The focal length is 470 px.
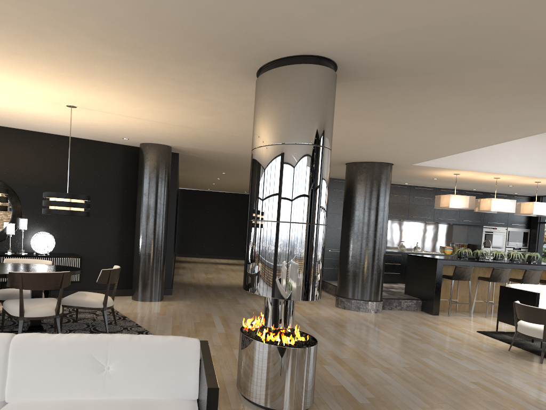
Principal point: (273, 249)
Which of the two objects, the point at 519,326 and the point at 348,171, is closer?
the point at 519,326

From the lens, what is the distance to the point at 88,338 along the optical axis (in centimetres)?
249

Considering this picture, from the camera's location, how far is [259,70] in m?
3.92

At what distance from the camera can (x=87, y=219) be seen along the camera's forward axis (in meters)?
8.18

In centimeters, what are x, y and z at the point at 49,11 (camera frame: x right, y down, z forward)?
(-145, -154, 305)

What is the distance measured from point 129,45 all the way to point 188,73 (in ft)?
2.26

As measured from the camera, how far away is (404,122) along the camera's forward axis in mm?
5394

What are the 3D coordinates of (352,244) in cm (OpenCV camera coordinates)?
(146, -10, 871)

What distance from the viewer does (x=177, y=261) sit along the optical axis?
1684cm

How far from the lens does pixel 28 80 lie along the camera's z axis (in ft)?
15.4

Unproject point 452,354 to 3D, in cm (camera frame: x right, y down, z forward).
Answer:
(225, 131, 590)

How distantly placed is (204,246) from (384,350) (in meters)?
14.0

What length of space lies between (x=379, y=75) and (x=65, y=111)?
4.14 metres

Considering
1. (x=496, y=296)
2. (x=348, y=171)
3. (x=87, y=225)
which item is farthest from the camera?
(x=496, y=296)

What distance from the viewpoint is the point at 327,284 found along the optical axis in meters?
11.1

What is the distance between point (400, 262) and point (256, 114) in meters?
8.85

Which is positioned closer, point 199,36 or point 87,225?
point 199,36

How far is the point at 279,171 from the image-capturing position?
361cm

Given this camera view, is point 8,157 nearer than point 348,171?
Yes

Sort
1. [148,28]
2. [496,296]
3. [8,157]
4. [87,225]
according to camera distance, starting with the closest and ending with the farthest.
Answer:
[148,28] < [8,157] < [87,225] < [496,296]

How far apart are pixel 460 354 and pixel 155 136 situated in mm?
5445

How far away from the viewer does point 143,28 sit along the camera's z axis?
3223 mm

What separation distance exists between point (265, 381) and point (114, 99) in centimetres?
353
